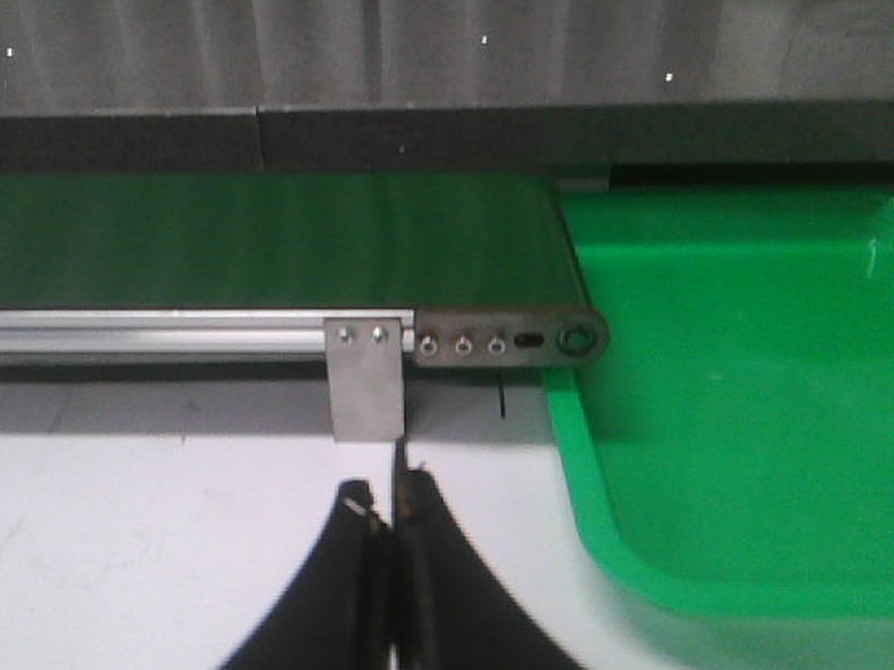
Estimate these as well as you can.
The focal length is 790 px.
Sideways, where's the bright green tray at [727, 434] compared to the fingertips (centimeters)? Format: JSON Count right as positive. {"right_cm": 15.8}
How far in the gripper's pointing direction does the bright green tray at [727, 434] lie beyond the fingertips (centimeters)? Format: JSON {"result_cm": 22.8}
